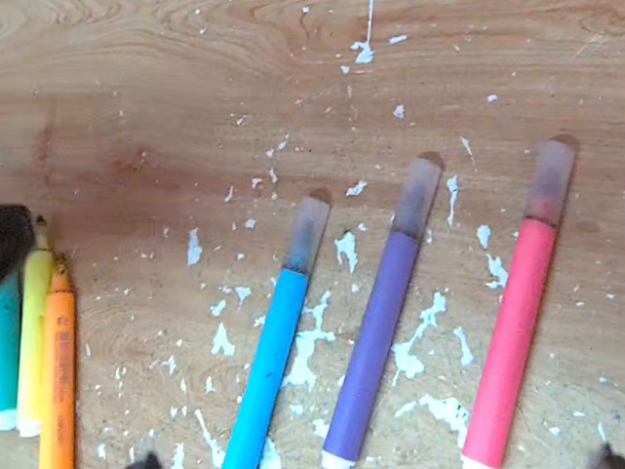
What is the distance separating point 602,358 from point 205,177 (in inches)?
9.23

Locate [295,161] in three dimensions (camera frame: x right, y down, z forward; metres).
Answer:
(-0.008, -0.040, 0.365)

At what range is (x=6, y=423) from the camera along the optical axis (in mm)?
402

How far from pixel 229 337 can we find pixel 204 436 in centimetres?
4.4

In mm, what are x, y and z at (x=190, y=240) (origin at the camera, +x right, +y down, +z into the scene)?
(-67, 0, 385)

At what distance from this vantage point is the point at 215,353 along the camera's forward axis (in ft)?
1.168

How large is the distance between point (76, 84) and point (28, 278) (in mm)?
136

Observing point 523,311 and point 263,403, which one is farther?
point 263,403

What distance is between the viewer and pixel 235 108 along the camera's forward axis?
39.7cm

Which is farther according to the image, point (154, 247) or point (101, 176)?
point (101, 176)

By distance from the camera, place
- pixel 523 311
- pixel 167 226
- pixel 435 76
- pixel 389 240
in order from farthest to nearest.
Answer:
pixel 167 226 → pixel 435 76 → pixel 389 240 → pixel 523 311

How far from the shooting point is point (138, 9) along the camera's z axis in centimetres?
47.2

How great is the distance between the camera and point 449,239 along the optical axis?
30.9cm

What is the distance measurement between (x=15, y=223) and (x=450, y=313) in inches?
7.07

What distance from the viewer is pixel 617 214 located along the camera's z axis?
0.273 meters

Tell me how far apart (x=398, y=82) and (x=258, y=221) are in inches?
4.09

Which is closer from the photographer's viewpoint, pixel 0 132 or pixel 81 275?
pixel 81 275

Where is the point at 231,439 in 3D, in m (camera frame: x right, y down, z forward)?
(-0.034, 0.084, 0.322)

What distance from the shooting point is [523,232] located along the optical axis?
279 mm

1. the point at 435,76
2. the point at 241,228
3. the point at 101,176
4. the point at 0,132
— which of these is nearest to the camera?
the point at 435,76

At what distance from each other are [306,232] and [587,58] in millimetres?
160

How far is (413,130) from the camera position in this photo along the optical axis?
0.333 metres

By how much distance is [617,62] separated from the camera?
288 millimetres
